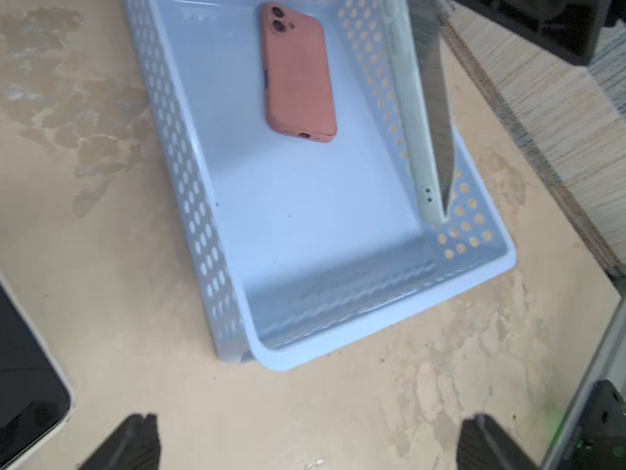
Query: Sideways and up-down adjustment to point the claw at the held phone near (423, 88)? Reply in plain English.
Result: 41 millimetres to the right and 48 millimetres up should do it.
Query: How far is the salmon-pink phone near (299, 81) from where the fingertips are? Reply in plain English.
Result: 354 millimetres from the fingertips.
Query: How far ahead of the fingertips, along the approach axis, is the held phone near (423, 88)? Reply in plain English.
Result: About 100 millimetres along the axis.
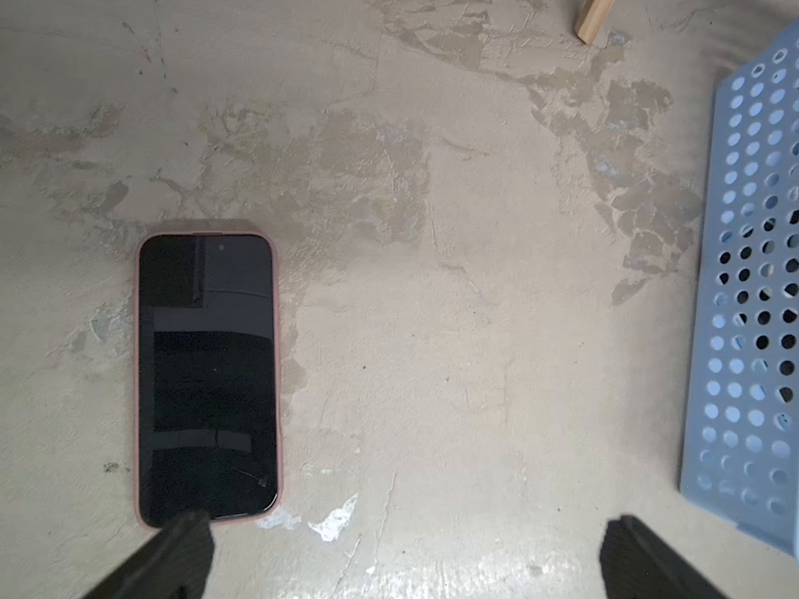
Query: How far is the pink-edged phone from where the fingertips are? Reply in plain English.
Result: 170 millimetres from the fingertips.
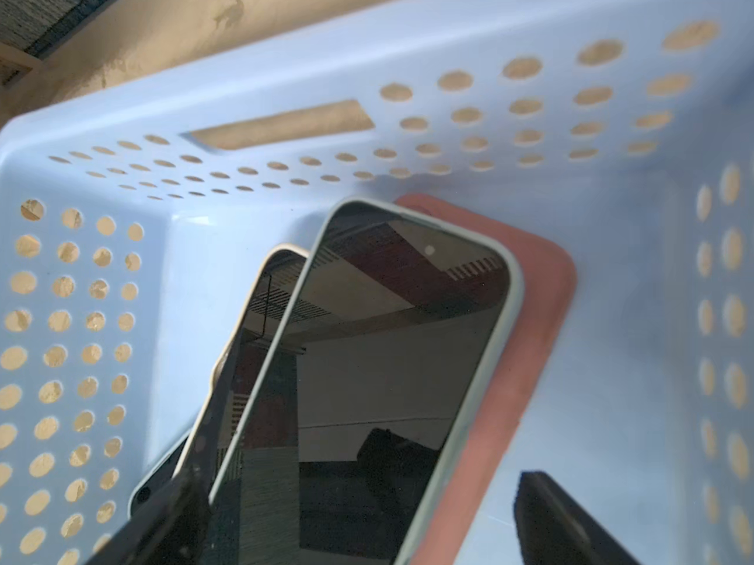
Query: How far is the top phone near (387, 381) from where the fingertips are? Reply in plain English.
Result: 42 millimetres from the fingertips.
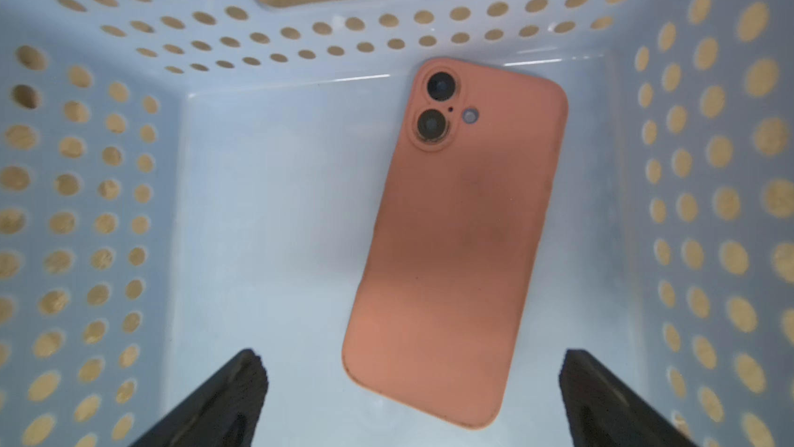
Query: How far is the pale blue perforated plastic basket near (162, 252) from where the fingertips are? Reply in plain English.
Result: 155 millimetres from the fingertips.
